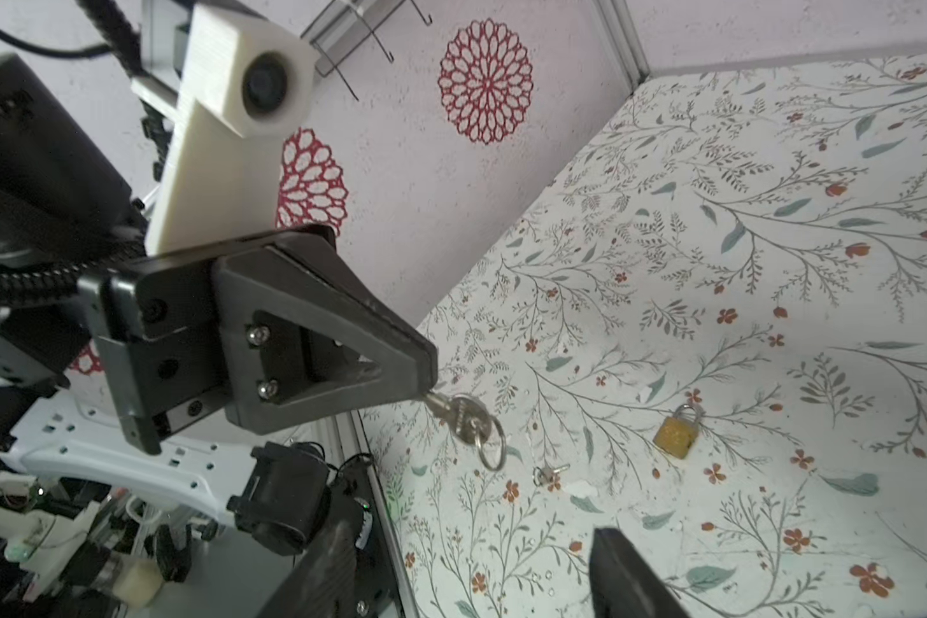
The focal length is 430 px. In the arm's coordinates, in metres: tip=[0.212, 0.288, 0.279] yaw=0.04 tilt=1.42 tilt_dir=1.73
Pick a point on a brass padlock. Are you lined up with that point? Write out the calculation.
Brass padlock: at (679, 433)
Spot straight below the gripper: below the picture
Offset right in the picture ≈ 0.027 m
Offset up in the picture ≈ 0.166 m
Picture right, in the arm's axes = (cos(yaw), sin(yaw)) = (cos(0.04), sin(0.04)) = (0.999, 0.040)
Picture up, in the arm's axes = (-sin(yaw), cos(yaw)) = (-0.040, 0.999)
Move = offset right × picture right + offset up × picture up = 0.027 × (0.999, 0.040) + 0.166 × (-0.040, 0.999) = (0.020, 0.167) m
Goal = tip + move = (0.212, 0.288) + (0.020, 0.167) = (0.232, 0.455) m
Distance to move = √(0.020² + 0.167²) = 0.168 m
Lined up (within 0.02 m)? 0.168 ≥ 0.02, so no
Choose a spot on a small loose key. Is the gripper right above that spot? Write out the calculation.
Small loose key: at (550, 473)
Spot straight below the gripper: below the picture
Offset right in the picture ≈ -0.092 m
Offset up in the picture ≈ 0.182 m
Picture right, in the arm's axes = (cos(yaw), sin(yaw)) = (cos(0.04), sin(0.04)) = (0.999, 0.040)
Picture up, in the arm's axes = (-sin(yaw), cos(yaw)) = (-0.040, 0.999)
Move = offset right × picture right + offset up × picture up = -0.092 × (0.999, 0.040) + 0.182 × (-0.040, 0.999) = (-0.099, 0.178) m
Goal = tip + move = (0.212, 0.288) + (-0.099, 0.178) = (0.113, 0.466) m
Distance to move = √((-0.099)² + 0.178²) = 0.204 m
Lined up (within 0.02 m)? 0.204 ≥ 0.02, so no
